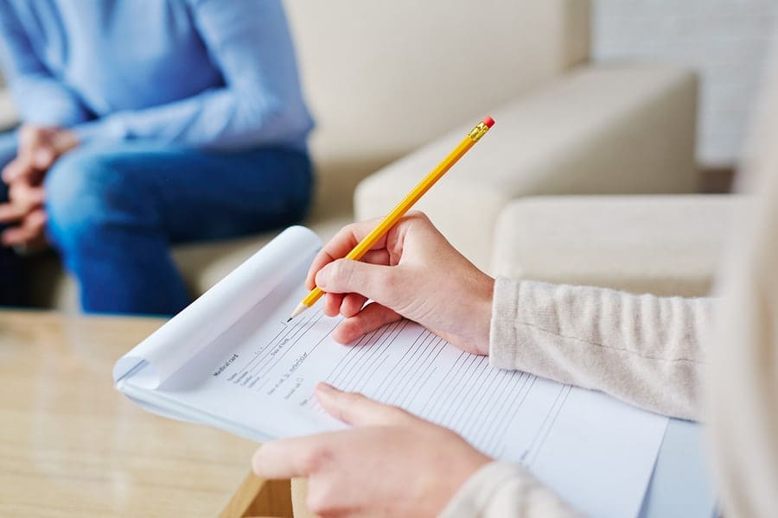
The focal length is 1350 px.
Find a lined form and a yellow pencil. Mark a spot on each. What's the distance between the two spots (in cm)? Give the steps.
Lined form: pixel (422, 385), depth ≈ 72.1 cm
Yellow pencil: pixel (404, 206), depth ≈ 77.7 cm
Difference in the image plane ≈ 9.8 cm
Depth difference = 77.7 − 72.1 = 5.6 cm
Distance = √(difference in the image plane² + depth difference²) = √(9.8² + 5.6²) = 11.3 cm
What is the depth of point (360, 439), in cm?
65.1
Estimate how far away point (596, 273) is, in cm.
93.4
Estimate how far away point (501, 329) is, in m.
0.729
